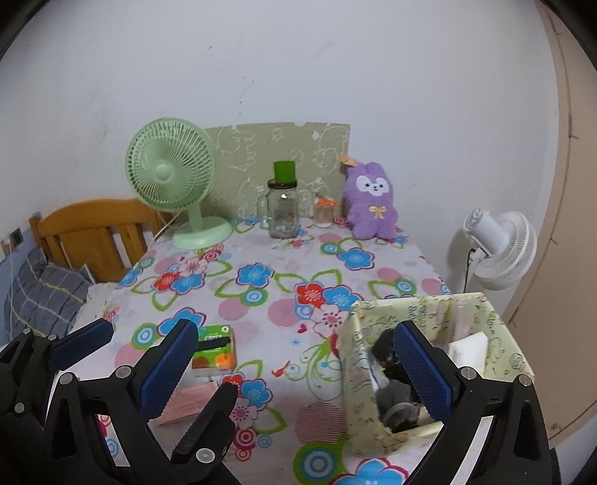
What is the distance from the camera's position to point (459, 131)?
57.6 centimetres

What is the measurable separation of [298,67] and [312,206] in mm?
413

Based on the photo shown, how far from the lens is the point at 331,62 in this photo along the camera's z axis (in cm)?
50.0

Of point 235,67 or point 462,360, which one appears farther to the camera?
point 235,67

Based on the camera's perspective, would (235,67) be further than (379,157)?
No

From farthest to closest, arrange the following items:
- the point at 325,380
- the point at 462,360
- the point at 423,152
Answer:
the point at 423,152 > the point at 325,380 > the point at 462,360

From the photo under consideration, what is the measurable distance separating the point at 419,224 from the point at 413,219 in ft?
0.10

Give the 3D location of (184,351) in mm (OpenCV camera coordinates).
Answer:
(-50, 47, 87)

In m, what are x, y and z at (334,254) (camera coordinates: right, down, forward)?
(0.080, 0.026, 0.521)

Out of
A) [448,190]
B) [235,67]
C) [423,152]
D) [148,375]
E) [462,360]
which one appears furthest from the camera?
[448,190]

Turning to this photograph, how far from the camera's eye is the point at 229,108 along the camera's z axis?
55.7cm

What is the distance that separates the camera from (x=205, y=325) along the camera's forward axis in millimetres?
334

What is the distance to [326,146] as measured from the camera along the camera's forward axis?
620 millimetres

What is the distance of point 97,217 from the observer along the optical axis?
25.07 inches

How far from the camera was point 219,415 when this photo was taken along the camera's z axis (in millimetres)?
77

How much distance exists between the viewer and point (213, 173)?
0.46 metres

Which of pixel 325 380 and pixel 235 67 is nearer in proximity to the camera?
pixel 325 380

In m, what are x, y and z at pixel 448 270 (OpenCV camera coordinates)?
(0.623, 0.107, 0.828)

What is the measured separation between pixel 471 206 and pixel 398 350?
2.835 feet

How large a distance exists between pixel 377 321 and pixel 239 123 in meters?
0.59

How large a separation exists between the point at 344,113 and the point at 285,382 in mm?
634

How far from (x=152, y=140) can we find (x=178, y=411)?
1.542 ft

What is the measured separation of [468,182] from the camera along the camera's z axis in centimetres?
65.5
